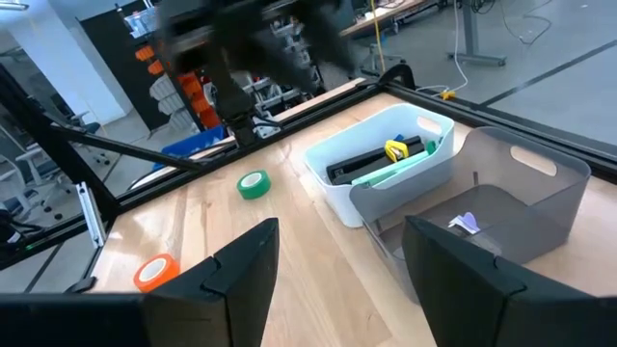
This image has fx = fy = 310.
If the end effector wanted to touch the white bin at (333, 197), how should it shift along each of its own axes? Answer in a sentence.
The hand-frame displacement from the fingertips to the white bin at (333, 197) is 19 mm right, 114 mm down and 278 mm forward.
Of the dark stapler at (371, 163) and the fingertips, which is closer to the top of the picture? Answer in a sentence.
The dark stapler at (371, 163) is nearer the top of the picture than the fingertips.
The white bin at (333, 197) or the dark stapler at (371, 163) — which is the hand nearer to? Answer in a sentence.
The white bin is nearest.
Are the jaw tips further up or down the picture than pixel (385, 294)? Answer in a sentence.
The jaw tips are further up in the picture.
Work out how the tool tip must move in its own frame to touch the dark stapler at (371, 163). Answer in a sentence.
The gripper should go 85 mm right, 98 mm down and 369 mm forward.
